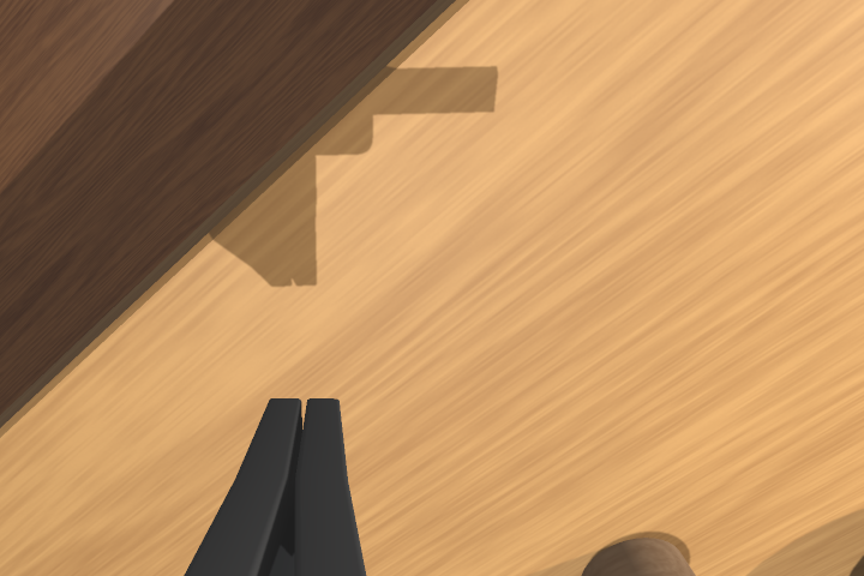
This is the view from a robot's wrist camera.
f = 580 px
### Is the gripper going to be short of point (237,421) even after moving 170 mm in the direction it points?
No

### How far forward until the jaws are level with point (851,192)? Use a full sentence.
The fingertips would come level with point (851,192) after a forward move of 7.7 cm.

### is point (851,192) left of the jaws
No

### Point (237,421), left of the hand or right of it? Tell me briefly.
Point (237,421) is positioned to the gripper's left.

